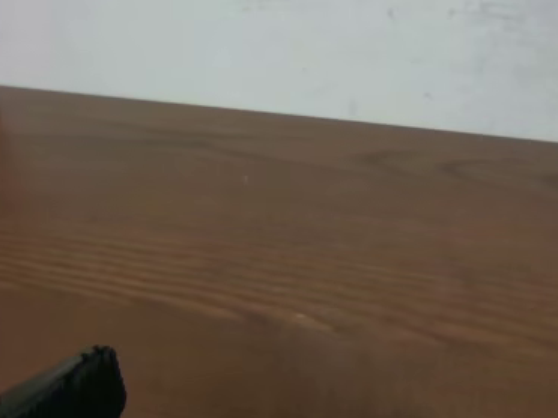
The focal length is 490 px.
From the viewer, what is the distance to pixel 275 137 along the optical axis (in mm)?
579

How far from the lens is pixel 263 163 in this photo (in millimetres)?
523

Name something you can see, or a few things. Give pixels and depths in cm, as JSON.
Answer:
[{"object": "white wall", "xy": [382, 21], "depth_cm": 54.6}]

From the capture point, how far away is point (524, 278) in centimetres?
35.9

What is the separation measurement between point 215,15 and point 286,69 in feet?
0.341

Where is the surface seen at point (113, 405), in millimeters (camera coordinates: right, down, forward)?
(-31, 37, 99)

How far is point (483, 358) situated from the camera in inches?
11.78

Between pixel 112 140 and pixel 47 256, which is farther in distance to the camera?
pixel 112 140

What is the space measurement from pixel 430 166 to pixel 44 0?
1.680 ft

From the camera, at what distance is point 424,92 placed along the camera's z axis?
1.899 feet

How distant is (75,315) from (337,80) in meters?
0.400

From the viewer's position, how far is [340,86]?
600 mm

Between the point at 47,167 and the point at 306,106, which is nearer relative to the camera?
the point at 47,167

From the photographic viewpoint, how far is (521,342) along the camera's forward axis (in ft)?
1.011

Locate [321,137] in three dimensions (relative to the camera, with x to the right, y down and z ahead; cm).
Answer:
(5.2, -8.5, 57.9)

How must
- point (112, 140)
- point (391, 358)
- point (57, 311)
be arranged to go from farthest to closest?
point (112, 140)
point (57, 311)
point (391, 358)

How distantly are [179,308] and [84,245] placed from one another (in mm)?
111

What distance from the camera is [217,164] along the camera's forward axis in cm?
52.0
